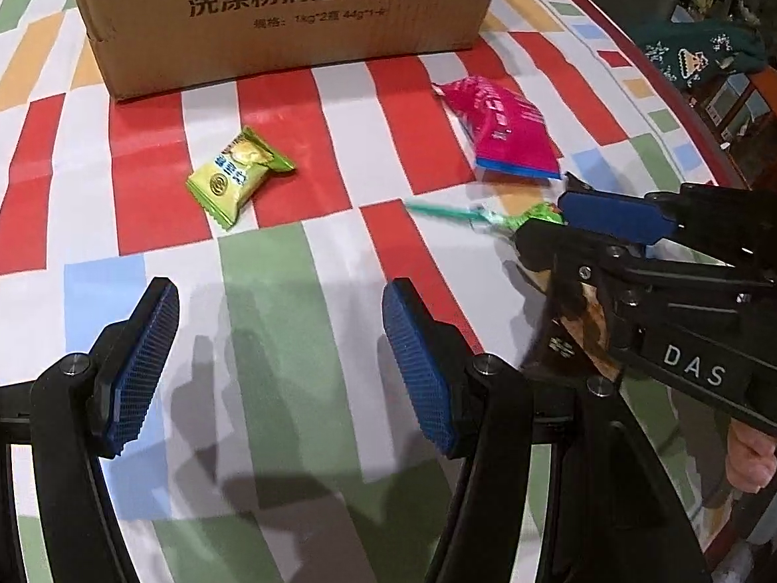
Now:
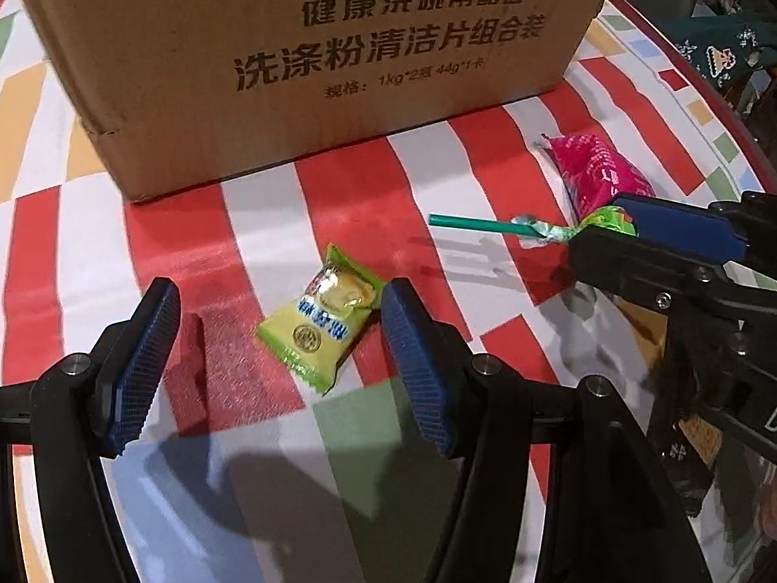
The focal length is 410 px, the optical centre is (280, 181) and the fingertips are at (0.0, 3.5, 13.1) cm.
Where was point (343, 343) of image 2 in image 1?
[243, 188]
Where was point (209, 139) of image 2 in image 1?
[171, 53]
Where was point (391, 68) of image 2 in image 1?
[303, 9]
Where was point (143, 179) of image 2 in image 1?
[125, 82]
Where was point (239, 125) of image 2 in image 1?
[192, 45]
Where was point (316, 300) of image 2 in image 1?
[228, 156]
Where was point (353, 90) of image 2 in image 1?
[275, 24]
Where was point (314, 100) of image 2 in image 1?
[246, 29]
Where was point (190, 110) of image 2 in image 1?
[159, 30]
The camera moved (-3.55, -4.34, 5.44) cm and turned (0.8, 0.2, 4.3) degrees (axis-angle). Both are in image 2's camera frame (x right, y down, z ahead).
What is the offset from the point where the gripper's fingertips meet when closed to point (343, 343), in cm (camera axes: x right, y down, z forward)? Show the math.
Match in image 1: (243, 188)
Lens distortion: small
Corrected for the turn = (243, 188) rotated by (-0.8, -0.2, -4.3) degrees = (242, 197)
Parallax in y = 197 - 343 = -146 px
Pixels from centre = 197 - 181 = 16 px
Depth = (focal length × move down - pixels from centre × move ahead) / parallax = (410 × (-4.34) - 16 × 5.44) / (-146) = (-1779.4 - 87.04) / (-146) = -1866.44 / (-146) = 12.8 cm
Right of the camera ≈ 2.1 cm
Down from the camera ≈ 5.4 cm
Offset = (right, down, depth) - fingertips = (2.1, 5.4, 12.8) - (0.0, 3.5, 13.1) = (2.1, 1.9, -0.3) cm
Between the fingers? maybe
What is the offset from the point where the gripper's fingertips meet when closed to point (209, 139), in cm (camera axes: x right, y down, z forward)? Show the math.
Match in image 1: (171, 53)
Lens distortion: too large to triangulate
Depth ≈ 14.3 cm
Right of the camera = (x - centre x) × depth / focal length = (209 - 280) × 14.3 / 410 = -2.5 cm
Down from the camera = (y - centre y) × depth / focal length = (139 - 181) × 14.3 / 410 = -1.5 cm
Offset = (right, down, depth) - fingertips = (-2.5, -1.5, 14.3) - (0.0, 3.5, 13.1) = (-2.5, -5.0, 1.2) cm
Between the fingers? no
